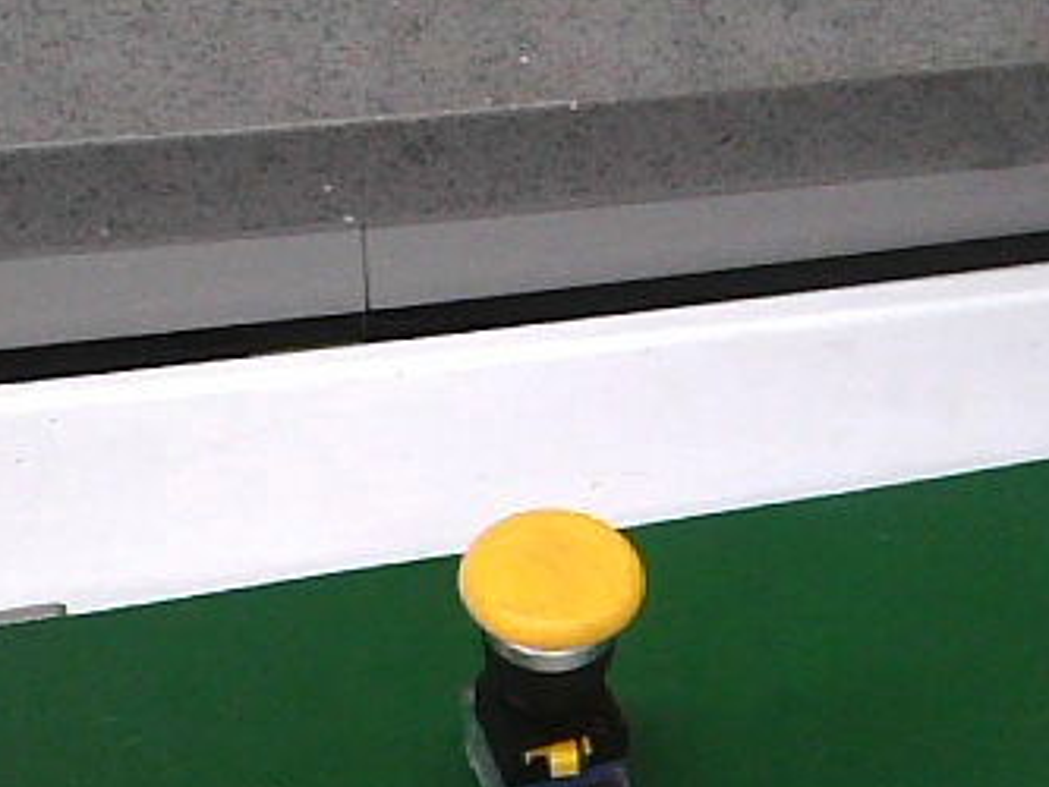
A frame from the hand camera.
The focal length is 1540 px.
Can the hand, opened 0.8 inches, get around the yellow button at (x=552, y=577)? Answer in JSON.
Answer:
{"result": false}
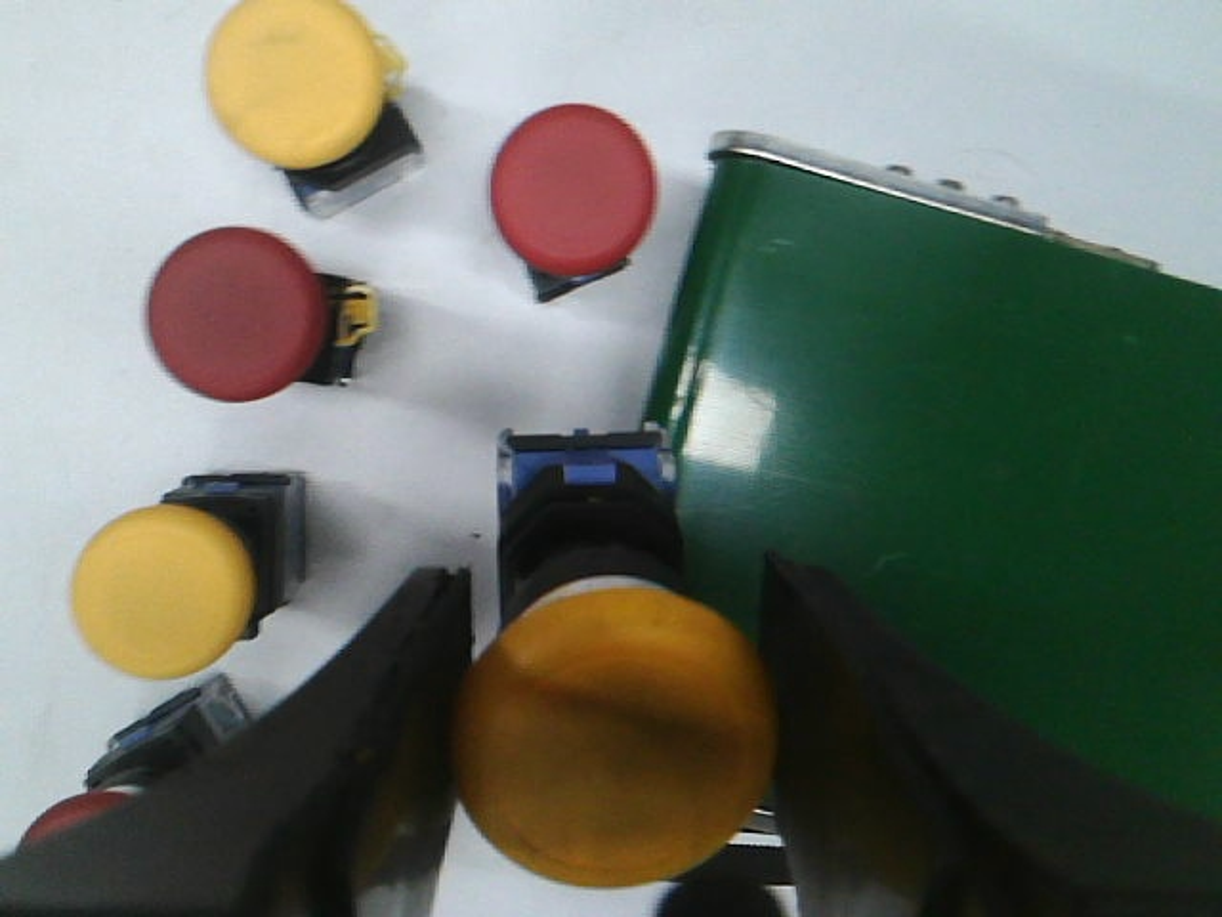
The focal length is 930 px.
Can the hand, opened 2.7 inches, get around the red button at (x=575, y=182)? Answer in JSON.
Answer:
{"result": true}
